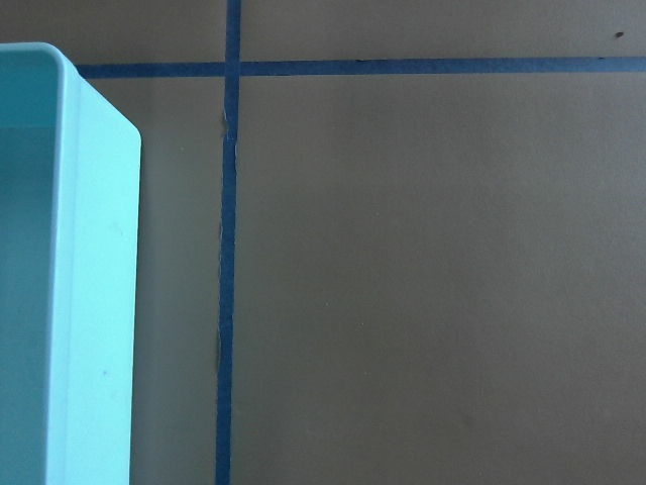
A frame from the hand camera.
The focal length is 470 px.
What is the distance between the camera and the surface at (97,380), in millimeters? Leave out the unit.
258
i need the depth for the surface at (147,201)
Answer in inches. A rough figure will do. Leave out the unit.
13
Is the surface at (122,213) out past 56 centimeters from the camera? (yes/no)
No
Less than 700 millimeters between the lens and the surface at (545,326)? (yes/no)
Yes
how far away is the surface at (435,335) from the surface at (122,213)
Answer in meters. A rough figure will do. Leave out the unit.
0.22
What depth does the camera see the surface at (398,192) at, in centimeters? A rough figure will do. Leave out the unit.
31
